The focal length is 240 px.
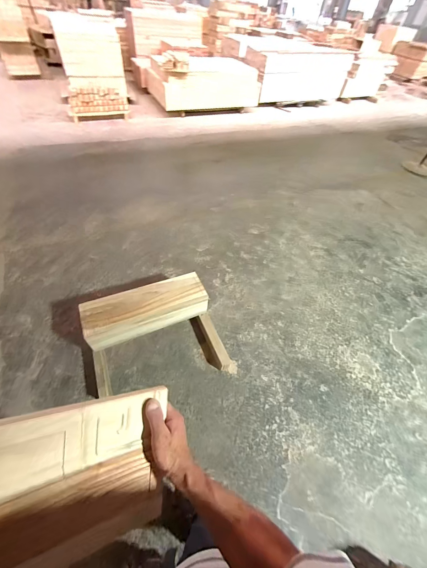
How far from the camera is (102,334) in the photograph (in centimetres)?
129.9

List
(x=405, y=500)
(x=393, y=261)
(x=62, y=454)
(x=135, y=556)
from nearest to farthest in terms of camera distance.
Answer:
1. (x=62, y=454)
2. (x=135, y=556)
3. (x=405, y=500)
4. (x=393, y=261)

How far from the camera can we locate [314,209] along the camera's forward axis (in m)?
2.39

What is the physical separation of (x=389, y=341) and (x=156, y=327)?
150.2 cm

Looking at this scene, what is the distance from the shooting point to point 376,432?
122.9 centimetres

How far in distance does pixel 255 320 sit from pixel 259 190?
157.4 centimetres

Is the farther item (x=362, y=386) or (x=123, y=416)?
(x=362, y=386)

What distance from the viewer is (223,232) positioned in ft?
7.23

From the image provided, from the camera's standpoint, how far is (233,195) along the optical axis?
2547mm

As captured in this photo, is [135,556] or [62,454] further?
[135,556]

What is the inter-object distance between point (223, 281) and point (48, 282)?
4.339ft

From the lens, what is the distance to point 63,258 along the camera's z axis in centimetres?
195.6

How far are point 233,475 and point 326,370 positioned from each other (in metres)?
0.78

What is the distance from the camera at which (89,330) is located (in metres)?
1.26

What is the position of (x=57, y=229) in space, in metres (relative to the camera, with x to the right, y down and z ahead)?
(-1.442, -0.508, 2.196)

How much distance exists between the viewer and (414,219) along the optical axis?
2238mm

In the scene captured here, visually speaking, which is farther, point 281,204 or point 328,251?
point 281,204

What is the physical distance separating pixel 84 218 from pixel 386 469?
2770mm

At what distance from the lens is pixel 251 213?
2.37 meters

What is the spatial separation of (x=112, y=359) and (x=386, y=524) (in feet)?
5.02

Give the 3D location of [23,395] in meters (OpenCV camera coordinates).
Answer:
(-1.045, 0.612, 1.303)

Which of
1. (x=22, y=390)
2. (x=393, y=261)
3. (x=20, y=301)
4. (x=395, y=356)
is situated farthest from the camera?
(x=393, y=261)

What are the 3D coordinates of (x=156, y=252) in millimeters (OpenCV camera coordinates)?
(-477, -262, 1998)
